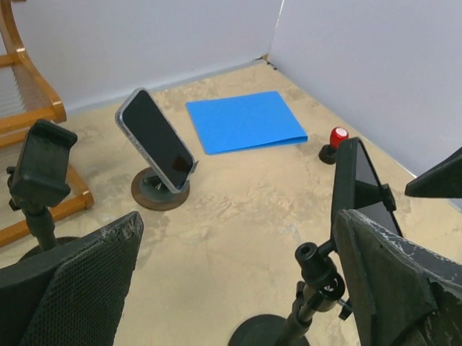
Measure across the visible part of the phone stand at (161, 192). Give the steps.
Actual size ≈ 9.0 cm
Endpoints: (132, 181), (184, 201)
Apparent size = √((184 - 132)² + (201 - 181)²) = 56 px
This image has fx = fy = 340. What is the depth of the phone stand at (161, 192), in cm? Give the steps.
Distance from the camera = focal length · actual size / apparent size = 340 · 9.0 / 56 = 54.6 cm
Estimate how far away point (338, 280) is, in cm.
26.6
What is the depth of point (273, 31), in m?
0.941
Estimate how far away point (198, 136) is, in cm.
66.6
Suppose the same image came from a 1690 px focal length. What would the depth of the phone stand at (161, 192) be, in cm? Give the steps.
Distance from the camera = focal length · actual size / apparent size = 1690 · 9.0 / 56 = 271.6 cm
